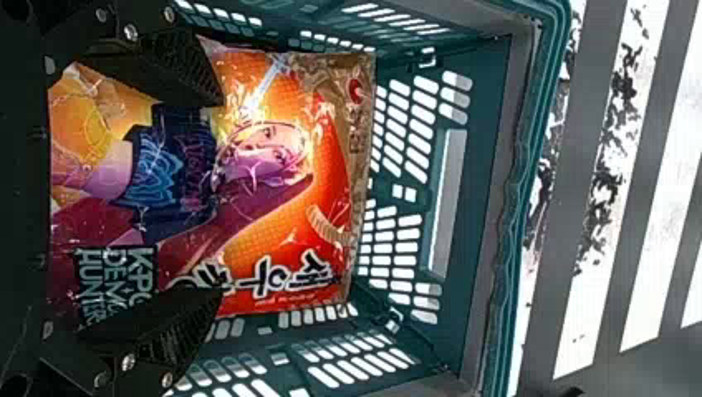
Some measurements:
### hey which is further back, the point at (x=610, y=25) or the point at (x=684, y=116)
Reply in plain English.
Of the point at (x=610, y=25) and the point at (x=684, y=116), the one farther from the camera is the point at (x=684, y=116).

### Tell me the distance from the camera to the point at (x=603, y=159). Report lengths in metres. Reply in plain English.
The point at (x=603, y=159) is at a depth of 1.86 meters.

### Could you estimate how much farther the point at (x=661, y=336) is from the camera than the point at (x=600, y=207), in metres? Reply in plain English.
Subtracting the depth of the point at (x=600, y=207) from that of the point at (x=661, y=336) gives 0.74 meters.

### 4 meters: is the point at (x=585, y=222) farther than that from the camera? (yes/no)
no

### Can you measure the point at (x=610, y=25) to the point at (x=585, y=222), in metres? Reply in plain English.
The distance separating the point at (x=610, y=25) and the point at (x=585, y=222) is roughly 0.97 meters.

